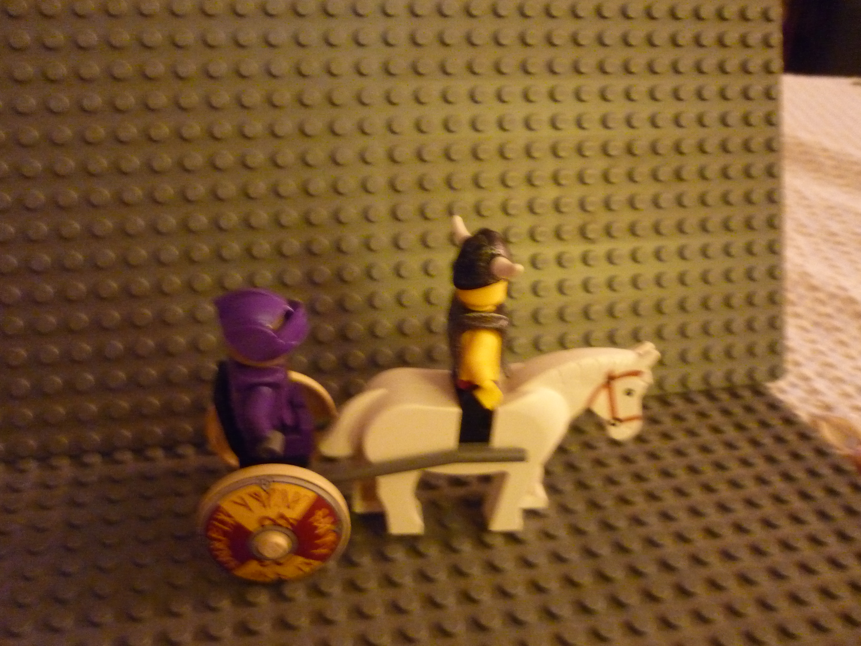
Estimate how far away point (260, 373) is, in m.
0.170
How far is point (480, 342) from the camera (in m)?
0.174
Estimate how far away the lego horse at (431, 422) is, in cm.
19.4
